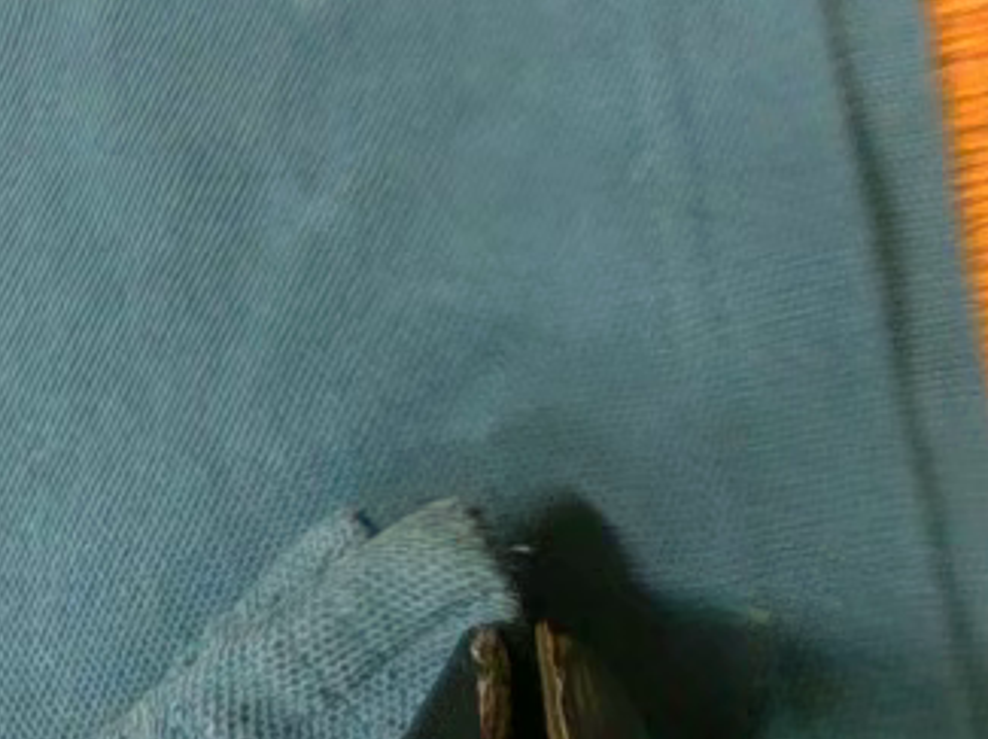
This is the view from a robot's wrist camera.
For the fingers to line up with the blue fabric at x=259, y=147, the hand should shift 1.5 in to the left.
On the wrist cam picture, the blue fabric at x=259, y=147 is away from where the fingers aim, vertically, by 1.5 in up.
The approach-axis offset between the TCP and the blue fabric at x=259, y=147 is 2.1 in.
